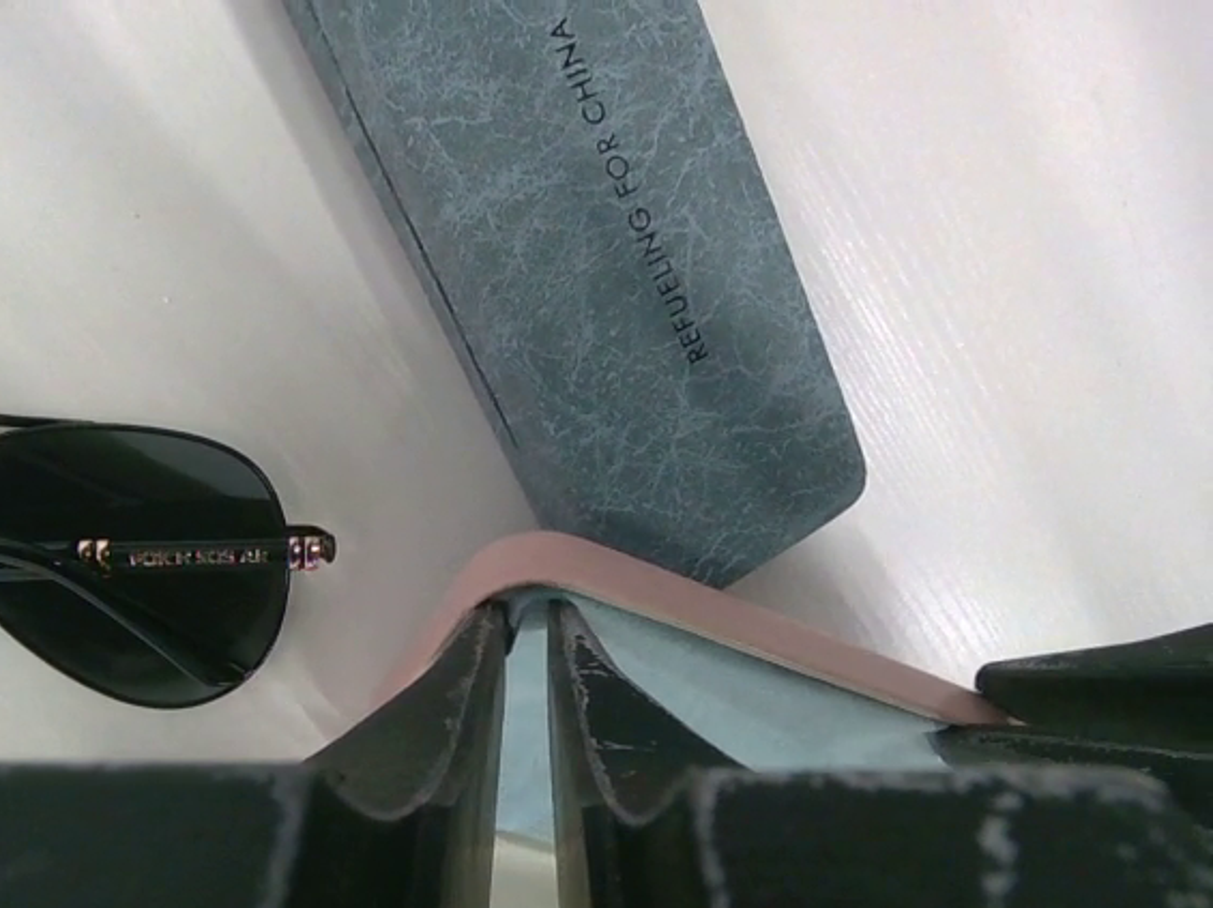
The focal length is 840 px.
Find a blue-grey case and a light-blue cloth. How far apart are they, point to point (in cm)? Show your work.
Blue-grey case: at (557, 155), depth ≈ 15.5 cm
Light-blue cloth: at (771, 718), depth ≈ 17.9 cm
Difference in the image plane ≈ 12.0 cm
Depth difference = 17.9 - 15.5 = 2.4 cm
Distance = √(difference in the image plane² + depth difference²) = √(12.0² + 2.4²) = 12.2 cm
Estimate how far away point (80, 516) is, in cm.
15.2
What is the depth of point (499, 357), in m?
0.160
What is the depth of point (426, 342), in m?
0.183
